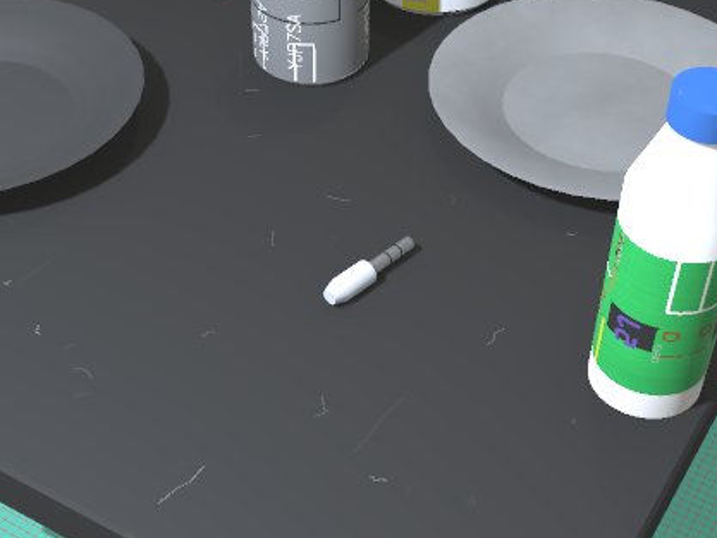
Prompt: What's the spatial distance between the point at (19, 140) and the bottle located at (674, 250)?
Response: 36.3cm.

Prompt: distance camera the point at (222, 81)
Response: 73.6cm.

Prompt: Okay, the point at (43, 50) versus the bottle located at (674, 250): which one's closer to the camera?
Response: The bottle located at (674, 250).

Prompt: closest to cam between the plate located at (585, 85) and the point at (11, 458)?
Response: The point at (11, 458).

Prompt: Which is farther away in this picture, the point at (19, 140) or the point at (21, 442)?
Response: The point at (19, 140).

